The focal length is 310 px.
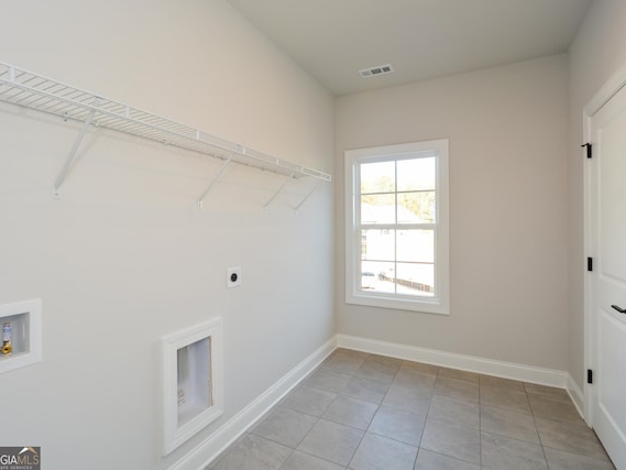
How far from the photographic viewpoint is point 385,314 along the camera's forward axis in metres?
3.26

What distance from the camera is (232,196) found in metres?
2.04

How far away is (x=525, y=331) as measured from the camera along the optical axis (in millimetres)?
2680

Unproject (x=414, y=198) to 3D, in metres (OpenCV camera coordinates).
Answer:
(1.04, -0.37, 3.16)

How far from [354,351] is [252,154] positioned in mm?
2383

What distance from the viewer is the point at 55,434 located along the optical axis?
120cm

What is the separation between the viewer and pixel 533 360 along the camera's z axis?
2655 millimetres

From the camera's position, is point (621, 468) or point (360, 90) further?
point (360, 90)

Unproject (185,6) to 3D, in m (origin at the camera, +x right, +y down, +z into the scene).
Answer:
(-0.69, -1.25, 1.71)

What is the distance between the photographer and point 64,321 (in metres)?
1.23

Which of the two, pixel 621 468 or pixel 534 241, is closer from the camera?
pixel 621 468

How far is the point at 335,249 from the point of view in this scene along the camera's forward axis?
137 inches

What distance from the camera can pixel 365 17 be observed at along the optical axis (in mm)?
2137

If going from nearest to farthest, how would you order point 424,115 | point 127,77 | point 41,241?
point 41,241 → point 127,77 → point 424,115

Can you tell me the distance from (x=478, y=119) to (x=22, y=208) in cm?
321

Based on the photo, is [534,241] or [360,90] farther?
[360,90]

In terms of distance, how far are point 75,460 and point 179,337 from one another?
0.58 m

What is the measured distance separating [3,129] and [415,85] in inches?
121

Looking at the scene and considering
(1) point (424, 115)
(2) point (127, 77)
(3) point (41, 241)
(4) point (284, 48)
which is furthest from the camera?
(1) point (424, 115)

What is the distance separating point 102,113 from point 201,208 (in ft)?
2.31

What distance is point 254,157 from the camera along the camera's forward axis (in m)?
1.93

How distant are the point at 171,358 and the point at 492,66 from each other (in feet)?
11.0

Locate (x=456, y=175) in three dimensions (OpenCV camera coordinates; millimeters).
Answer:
(1365, -567, 2911)
